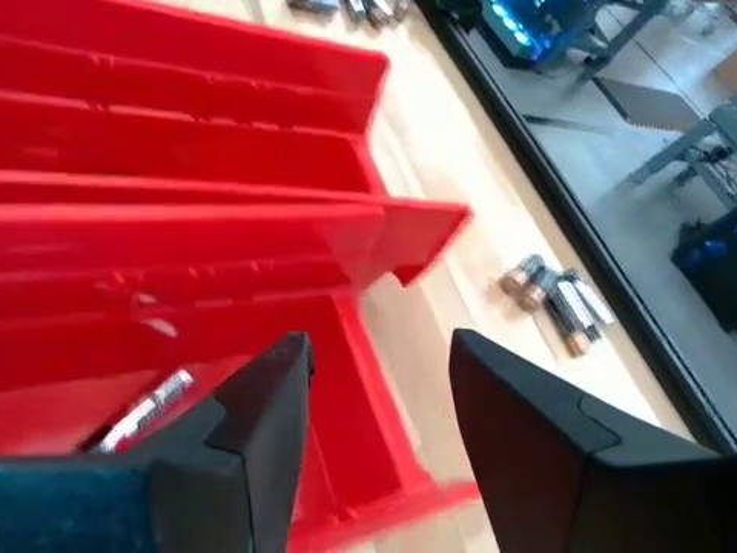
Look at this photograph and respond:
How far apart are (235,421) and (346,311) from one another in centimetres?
15.5

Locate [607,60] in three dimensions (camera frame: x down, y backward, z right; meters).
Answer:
(-1.558, -3.706, 1.716)

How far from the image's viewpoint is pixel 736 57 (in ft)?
14.348

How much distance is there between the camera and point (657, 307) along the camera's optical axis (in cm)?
229.2

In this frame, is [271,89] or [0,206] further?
[271,89]

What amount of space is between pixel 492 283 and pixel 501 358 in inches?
11.21

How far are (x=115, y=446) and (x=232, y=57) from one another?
170 mm

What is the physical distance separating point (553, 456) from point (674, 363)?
0.391 metres

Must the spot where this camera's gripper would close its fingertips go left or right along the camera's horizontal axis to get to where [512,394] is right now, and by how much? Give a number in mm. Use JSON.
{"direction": "right", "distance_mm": 19}

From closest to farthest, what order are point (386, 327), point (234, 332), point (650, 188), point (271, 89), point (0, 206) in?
point (0, 206), point (234, 332), point (271, 89), point (386, 327), point (650, 188)

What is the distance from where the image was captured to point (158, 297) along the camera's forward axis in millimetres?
169

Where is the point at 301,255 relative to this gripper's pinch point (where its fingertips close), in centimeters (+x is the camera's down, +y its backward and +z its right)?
(-2.5, -7.8, -2.8)

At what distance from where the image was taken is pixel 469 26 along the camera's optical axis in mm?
606

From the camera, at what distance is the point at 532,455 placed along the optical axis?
0.074m

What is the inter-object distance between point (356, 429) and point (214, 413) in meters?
0.150

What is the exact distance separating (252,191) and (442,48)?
0.473m

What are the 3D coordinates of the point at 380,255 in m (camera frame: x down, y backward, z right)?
(-0.010, -0.231, 0.005)

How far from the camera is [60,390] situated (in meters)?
0.191

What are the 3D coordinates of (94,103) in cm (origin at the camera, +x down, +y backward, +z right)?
(-7.6, -21.1, -12.0)

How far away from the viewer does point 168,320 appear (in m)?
0.182

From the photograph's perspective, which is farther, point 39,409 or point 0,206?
point 39,409

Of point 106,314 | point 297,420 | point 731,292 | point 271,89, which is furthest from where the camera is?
point 731,292

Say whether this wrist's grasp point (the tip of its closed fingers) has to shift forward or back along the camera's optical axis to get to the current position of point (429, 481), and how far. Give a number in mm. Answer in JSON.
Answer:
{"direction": "forward", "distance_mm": 85}

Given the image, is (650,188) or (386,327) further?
(650,188)

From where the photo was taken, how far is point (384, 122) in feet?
1.376

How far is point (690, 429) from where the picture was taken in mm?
388

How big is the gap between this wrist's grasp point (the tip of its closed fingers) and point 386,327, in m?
0.187
